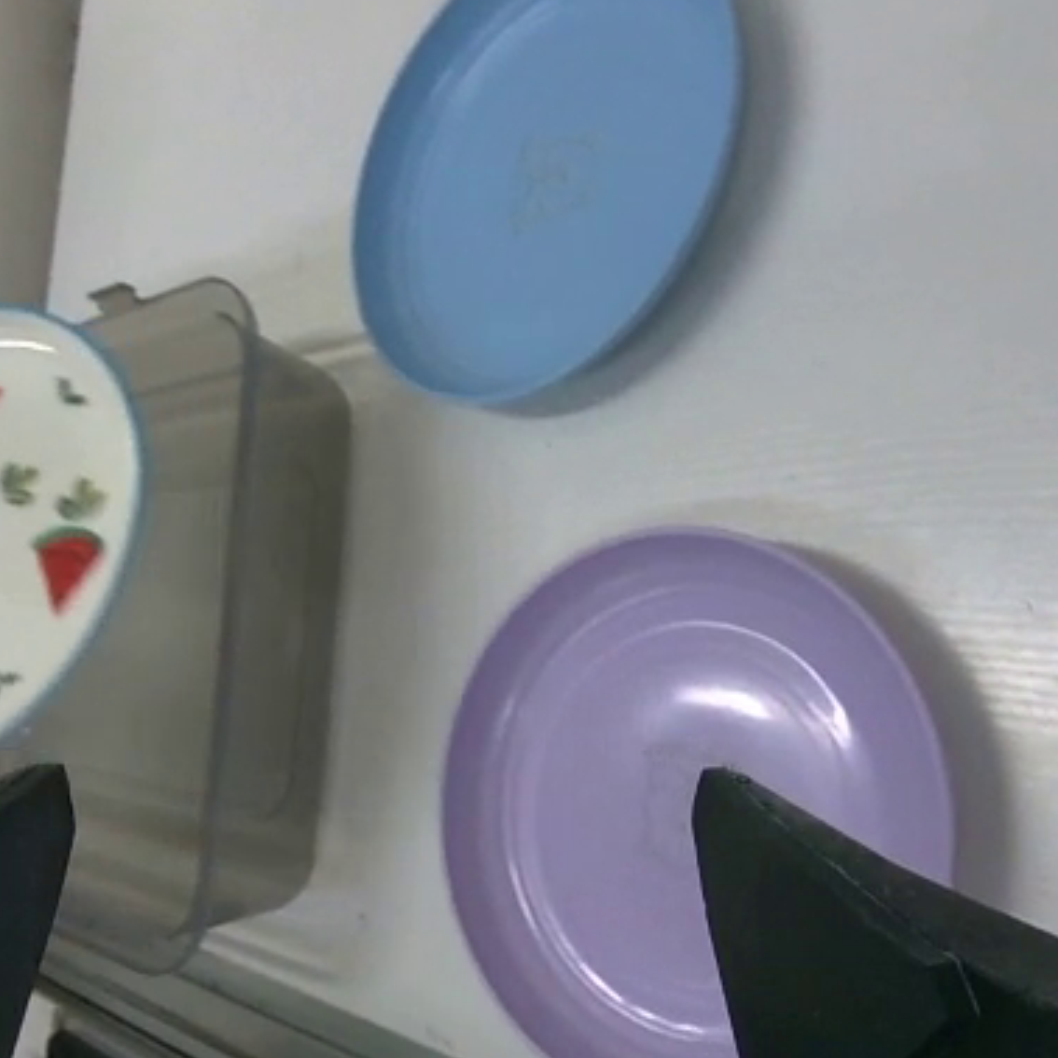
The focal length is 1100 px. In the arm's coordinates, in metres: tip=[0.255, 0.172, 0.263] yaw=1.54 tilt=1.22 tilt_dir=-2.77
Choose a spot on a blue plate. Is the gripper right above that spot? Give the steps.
Blue plate: at (547, 158)
Spot straight below the gripper: (1027, 822)
Error right in the image ≈ -0.157 m
Error up in the image ≈ 0.280 m
Image right, in the arm's axes = (cos(yaw), sin(yaw)) = (cos(1.54), sin(1.54)) = (0.031, 1.000)
Image up, in the arm's axes = (-sin(yaw), cos(yaw)) = (-1.000, 0.031)
Move = error right * image right + error up * image up = -0.157 * (0.031, 1.000) + 0.280 * (-1.000, 0.031) = (-0.285, -0.148) m
New position = tip + move = (0.255, 0.172) + (-0.285, -0.148) = (-0.030, 0.024) m
Length of the move = sqrt((-0.285)^2 + (-0.148)^2) = 0.321 m
Lined up (within 0.02 m)? 0.321 >= 0.02, so no
